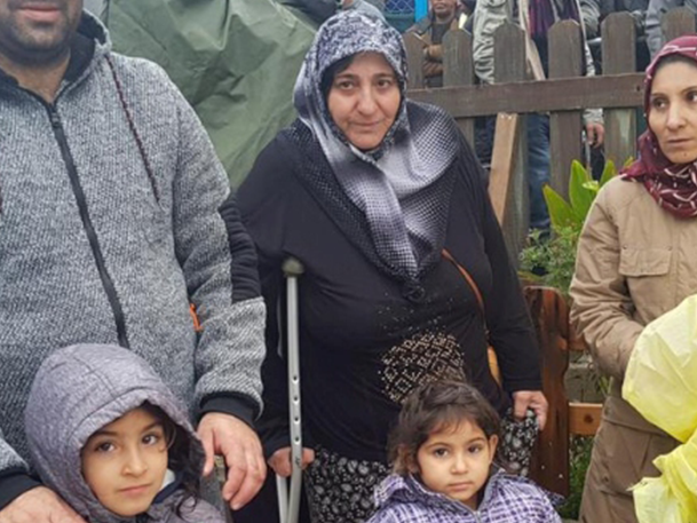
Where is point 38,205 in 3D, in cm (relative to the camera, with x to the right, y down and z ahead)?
(-59, -11, 216)

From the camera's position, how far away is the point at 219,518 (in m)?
2.33

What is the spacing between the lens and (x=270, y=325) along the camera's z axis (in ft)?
10.0

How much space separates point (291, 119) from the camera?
4.10 m

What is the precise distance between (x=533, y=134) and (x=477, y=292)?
264cm

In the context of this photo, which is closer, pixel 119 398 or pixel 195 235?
pixel 119 398

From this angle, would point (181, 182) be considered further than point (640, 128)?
No

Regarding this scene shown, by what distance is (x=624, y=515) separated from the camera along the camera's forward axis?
2931 millimetres

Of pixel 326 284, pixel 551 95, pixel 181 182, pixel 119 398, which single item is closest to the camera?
pixel 119 398

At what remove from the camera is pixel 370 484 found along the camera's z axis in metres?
2.93

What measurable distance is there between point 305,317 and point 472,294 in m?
0.45

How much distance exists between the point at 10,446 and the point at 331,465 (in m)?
1.11

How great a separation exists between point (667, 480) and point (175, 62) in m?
2.20

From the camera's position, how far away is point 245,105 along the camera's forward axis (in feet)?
13.3

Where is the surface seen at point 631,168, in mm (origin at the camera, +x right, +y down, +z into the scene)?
(800, -262, 3140)

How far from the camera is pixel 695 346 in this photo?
8.05 feet

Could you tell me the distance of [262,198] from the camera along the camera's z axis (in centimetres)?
297

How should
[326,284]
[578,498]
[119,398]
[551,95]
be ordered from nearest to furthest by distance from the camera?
[119,398], [326,284], [578,498], [551,95]

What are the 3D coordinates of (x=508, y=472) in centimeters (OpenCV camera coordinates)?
(42, 55, 285)

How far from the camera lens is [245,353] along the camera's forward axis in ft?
7.86

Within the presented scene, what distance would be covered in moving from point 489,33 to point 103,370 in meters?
4.34

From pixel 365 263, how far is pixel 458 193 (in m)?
0.36

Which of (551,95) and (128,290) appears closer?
(128,290)
